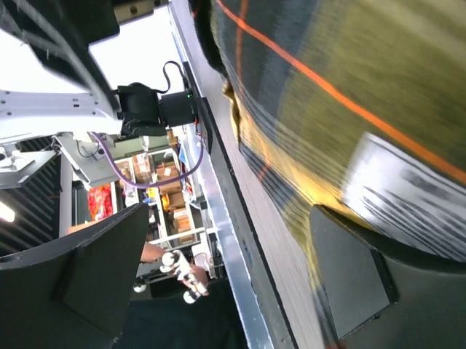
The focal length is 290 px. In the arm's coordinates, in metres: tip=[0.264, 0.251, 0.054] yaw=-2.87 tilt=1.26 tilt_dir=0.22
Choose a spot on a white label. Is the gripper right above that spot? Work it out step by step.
White label: pixel (415, 206)
Spot straight below the gripper: (322, 184)
Offset right in the picture ≈ 0.054 m
Offset up in the picture ≈ 0.055 m, ignoring height (the point only appears below the landing spot because of the viewpoint)
Picture right, in the arm's axes = (cos(yaw), sin(yaw)) = (cos(-2.87), sin(-2.87)) = (-0.963, -0.268)
Picture up, in the arm's axes = (-sin(yaw), cos(yaw)) = (0.268, -0.963)
Move = offset right * picture right + offset up * picture up = 0.054 * (-0.963, -0.268) + 0.055 * (0.268, -0.963) = (-0.037, -0.067) m
Goal = tip + move = (0.264, 0.251) + (-0.037, -0.067) = (0.227, 0.184) m
Length of the move = sqrt((-0.037)^2 + (-0.067)^2) = 0.077 m
Lined up (within 0.02 m)? 0.077 >= 0.02, so no
